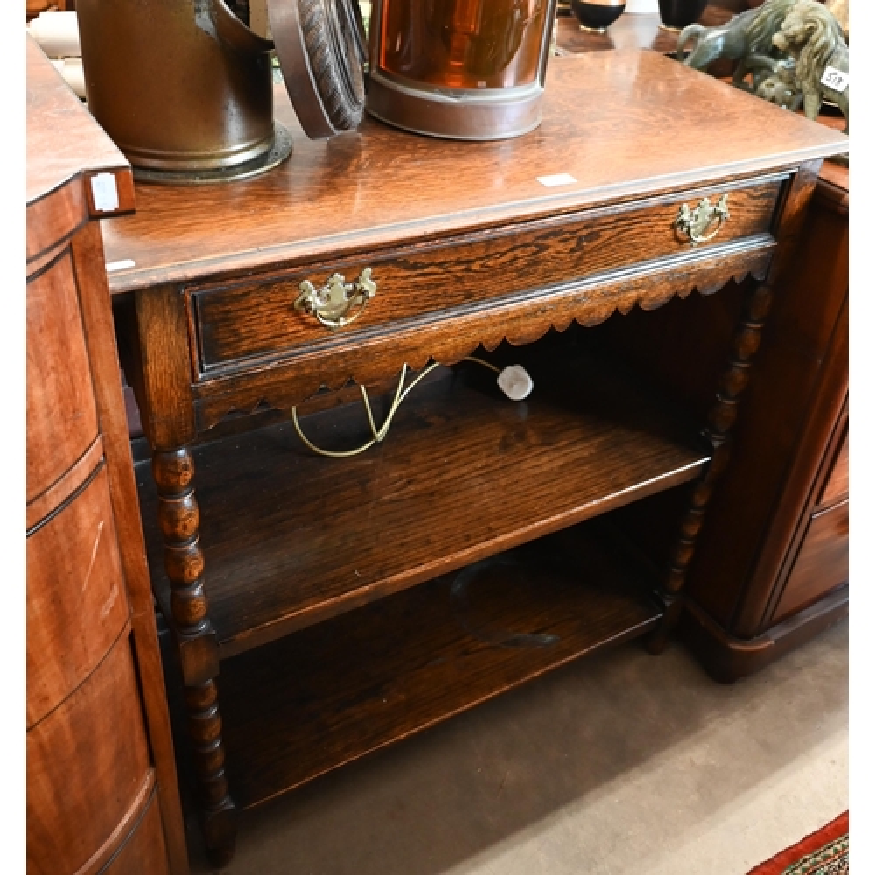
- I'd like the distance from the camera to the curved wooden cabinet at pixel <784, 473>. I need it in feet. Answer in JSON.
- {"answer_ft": 5.7}
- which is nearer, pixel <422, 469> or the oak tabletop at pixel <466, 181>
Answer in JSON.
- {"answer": "oak tabletop at pixel <466, 181>"}
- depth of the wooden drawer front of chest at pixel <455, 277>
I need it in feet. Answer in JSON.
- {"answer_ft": 4.4}
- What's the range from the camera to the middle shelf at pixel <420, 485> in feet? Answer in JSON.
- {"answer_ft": 5.4}
